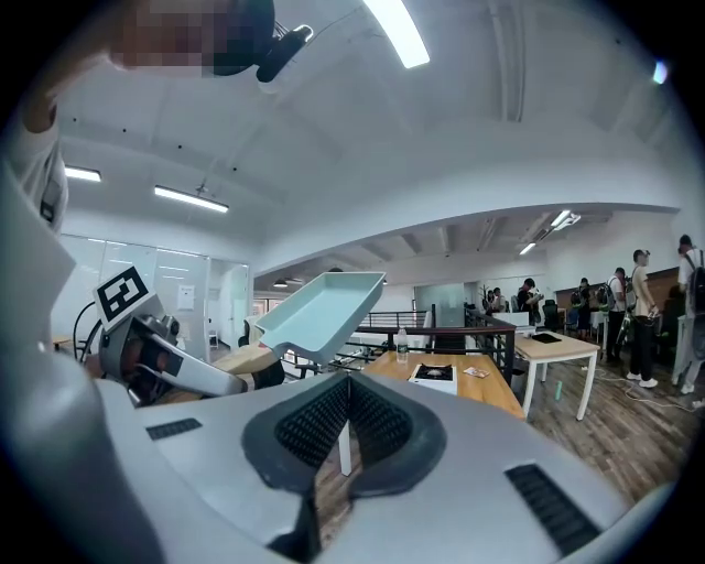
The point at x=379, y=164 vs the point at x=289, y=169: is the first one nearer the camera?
yes

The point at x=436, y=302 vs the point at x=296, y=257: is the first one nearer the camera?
no

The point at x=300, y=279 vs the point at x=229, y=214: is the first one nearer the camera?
no

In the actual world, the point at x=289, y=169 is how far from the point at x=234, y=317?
11.7 feet

